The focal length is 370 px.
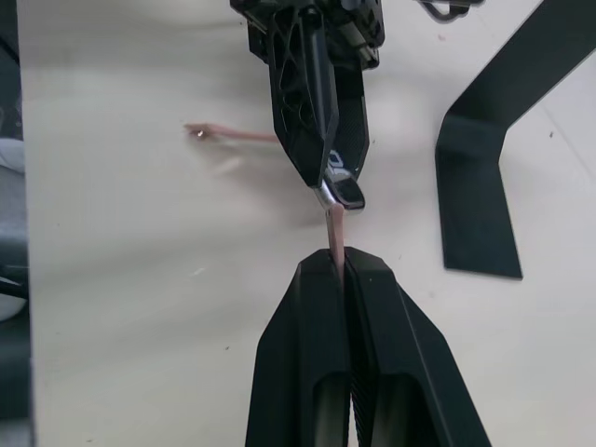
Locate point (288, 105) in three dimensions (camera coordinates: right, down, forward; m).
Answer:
(-0.004, -0.045, 0.138)

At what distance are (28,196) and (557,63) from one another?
299 mm

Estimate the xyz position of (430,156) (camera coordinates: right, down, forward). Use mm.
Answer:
(98, -51, 274)

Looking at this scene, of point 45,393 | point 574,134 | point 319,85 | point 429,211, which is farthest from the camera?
point 574,134

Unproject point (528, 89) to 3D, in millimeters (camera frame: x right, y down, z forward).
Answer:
(141, -83, 223)

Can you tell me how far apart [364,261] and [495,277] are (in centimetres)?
19.8

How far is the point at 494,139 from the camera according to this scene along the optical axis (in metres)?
0.268

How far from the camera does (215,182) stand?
0.729 feet

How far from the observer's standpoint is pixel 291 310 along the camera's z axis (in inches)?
2.89

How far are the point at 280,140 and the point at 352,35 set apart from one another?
0.206ft

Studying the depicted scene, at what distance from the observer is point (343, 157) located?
15.9 centimetres

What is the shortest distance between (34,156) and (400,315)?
221mm

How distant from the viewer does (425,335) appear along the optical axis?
0.067 metres

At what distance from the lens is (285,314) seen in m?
0.073

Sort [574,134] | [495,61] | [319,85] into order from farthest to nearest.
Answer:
[574,134]
[495,61]
[319,85]

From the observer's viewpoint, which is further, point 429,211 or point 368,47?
point 429,211

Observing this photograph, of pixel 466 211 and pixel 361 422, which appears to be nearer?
pixel 361 422

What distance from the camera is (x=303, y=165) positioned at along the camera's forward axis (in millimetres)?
135

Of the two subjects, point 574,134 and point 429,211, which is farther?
point 574,134

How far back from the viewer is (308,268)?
0.263 ft

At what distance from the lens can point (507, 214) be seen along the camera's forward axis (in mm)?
263

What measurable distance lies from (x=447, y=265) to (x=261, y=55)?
0.168m

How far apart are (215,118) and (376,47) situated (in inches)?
4.52
